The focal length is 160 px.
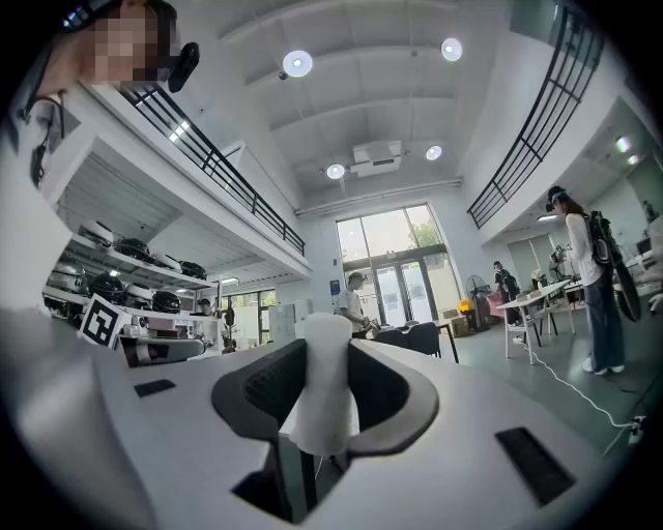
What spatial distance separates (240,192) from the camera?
285.8 centimetres

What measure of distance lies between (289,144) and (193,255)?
4079mm

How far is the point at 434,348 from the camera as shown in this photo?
5.244 ft

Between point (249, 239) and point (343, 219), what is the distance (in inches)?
149.49

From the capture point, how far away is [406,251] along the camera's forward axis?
4722 mm

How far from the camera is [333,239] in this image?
5.290 metres

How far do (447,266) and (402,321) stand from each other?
7.324 ft

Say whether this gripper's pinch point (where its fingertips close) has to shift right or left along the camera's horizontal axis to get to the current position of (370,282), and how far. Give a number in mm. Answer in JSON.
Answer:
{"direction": "right", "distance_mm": 1242}

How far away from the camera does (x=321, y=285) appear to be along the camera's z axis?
4855 mm

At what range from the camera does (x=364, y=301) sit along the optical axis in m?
4.583

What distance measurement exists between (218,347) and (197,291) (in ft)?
3.052

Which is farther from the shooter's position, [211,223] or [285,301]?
[285,301]

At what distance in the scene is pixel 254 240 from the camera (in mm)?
2622

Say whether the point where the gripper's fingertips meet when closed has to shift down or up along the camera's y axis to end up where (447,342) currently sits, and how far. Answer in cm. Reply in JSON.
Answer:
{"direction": "down", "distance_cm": 187.3}

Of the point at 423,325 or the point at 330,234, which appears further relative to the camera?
the point at 330,234

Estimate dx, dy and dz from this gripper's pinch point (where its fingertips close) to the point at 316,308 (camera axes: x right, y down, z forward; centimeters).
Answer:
(-41.5, 136.1, 454.0)

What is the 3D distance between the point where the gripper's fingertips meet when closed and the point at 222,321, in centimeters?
224.5

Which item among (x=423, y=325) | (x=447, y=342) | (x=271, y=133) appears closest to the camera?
(x=423, y=325)

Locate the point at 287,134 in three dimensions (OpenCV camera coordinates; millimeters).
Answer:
(-1245, -3746, 3718)

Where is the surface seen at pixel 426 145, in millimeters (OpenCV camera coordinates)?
(3229, -3955, 4052)

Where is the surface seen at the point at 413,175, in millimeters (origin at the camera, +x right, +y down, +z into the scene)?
(3040, -3181, 4881)

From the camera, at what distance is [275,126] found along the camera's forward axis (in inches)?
137.44

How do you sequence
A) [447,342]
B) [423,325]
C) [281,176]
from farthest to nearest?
[281,176] → [447,342] → [423,325]

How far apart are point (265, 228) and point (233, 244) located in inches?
33.12

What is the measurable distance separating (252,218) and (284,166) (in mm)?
3229

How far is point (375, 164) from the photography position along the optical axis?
3.783 m

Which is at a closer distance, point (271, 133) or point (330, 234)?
point (271, 133)
